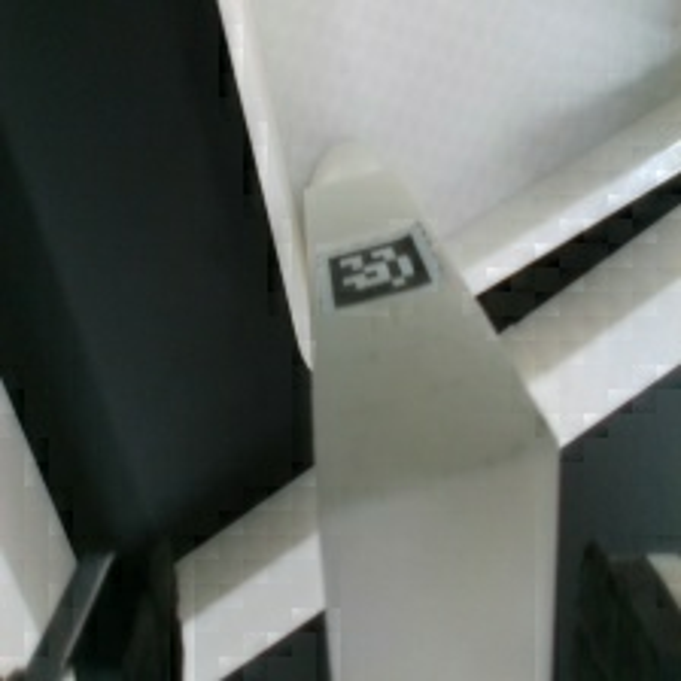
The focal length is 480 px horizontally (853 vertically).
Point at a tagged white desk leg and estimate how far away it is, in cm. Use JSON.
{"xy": [439, 469], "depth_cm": 5.9}
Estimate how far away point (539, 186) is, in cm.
19.1
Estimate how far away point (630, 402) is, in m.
0.22
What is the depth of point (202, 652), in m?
0.20
